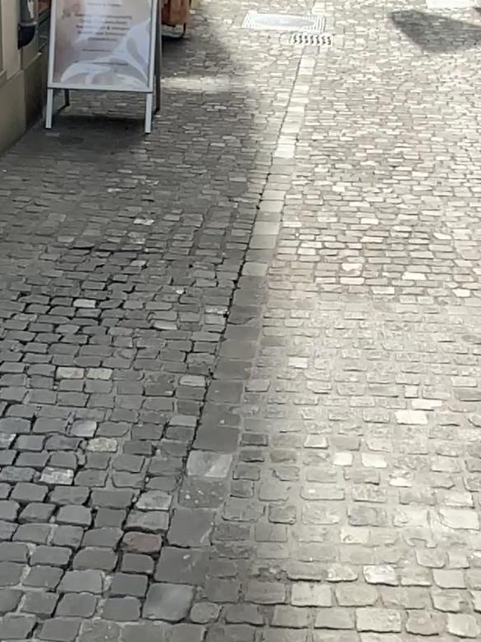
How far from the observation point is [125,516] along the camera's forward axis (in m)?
3.49

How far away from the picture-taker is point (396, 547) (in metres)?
3.36

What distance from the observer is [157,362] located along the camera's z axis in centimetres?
448

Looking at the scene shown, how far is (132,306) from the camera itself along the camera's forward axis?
4.94m

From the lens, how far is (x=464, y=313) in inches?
193

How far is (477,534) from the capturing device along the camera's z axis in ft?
11.2

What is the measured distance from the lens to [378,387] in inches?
170

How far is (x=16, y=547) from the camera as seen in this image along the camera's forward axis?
330cm
